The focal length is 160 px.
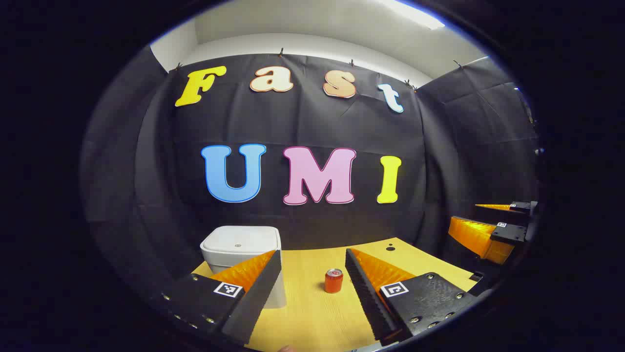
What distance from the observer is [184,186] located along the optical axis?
620 mm

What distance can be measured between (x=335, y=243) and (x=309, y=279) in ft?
0.957

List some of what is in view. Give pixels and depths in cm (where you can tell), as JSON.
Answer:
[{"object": "wooden table", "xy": [312, 313]}, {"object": "red pop can", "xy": [334, 280], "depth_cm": 42.1}, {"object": "white desktop bin", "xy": [242, 247], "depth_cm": 31.4}]

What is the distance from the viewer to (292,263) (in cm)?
67.4

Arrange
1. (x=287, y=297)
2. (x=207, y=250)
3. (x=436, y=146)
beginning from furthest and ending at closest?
(x=436, y=146) → (x=287, y=297) → (x=207, y=250)

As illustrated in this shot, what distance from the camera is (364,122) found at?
2.519ft

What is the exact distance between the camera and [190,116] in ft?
1.937

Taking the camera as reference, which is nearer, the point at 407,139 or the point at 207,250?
the point at 207,250

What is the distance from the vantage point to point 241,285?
8.1cm

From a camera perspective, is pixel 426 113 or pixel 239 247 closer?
pixel 239 247

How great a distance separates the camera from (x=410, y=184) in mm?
804

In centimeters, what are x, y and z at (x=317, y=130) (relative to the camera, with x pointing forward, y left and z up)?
(74.2, -2.5, 28.0)

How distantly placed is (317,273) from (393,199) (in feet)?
1.955

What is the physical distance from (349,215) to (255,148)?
0.605 metres

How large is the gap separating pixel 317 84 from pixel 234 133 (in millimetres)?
553

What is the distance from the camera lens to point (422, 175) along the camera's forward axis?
805 millimetres

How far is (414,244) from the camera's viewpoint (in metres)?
0.861

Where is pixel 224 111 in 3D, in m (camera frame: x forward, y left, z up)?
(0.637, 0.449, 0.402)
